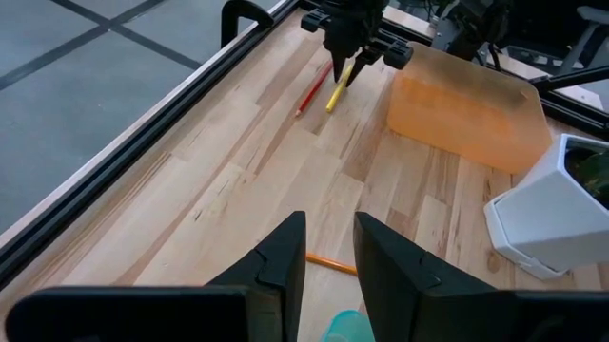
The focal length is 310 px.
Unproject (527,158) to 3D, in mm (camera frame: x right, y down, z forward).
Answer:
(343, -24, 474)

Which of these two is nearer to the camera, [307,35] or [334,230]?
[334,230]

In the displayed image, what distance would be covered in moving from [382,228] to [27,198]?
60.43 inches

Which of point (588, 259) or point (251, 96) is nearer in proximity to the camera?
point (588, 259)

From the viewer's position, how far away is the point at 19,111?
1.374 meters

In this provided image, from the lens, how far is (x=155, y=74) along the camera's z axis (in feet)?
5.486

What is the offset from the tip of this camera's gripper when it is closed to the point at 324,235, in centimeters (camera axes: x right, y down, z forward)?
(1.3, 5.7, 27.2)

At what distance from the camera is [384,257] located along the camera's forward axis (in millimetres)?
77

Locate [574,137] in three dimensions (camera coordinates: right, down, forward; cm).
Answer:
(32.5, -4.4, 37.0)

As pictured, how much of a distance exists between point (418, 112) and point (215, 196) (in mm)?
319

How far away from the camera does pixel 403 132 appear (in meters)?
0.508

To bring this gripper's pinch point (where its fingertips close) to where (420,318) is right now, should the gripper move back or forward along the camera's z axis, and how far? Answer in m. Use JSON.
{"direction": "back", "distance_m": 0.048}

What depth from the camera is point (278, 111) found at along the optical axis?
486 mm

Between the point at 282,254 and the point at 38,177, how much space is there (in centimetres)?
156.7

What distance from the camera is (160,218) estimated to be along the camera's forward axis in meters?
0.350

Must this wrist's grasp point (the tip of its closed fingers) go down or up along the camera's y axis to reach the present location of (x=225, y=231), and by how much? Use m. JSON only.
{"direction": "down", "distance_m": 0.048}

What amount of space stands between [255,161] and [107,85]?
1.551 meters

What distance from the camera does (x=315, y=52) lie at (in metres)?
0.596

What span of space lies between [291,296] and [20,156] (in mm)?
1672

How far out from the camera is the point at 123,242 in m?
0.327

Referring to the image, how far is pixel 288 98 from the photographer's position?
20.00 inches

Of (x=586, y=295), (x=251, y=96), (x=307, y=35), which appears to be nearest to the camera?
(x=586, y=295)

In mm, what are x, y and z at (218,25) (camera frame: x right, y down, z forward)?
(-591, -996, 2053)

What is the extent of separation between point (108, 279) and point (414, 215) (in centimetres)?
37.2

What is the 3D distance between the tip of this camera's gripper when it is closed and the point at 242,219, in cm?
27.8

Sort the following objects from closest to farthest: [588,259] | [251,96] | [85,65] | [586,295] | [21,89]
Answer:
[586,295] < [588,259] < [251,96] < [21,89] < [85,65]

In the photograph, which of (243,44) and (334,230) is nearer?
(334,230)
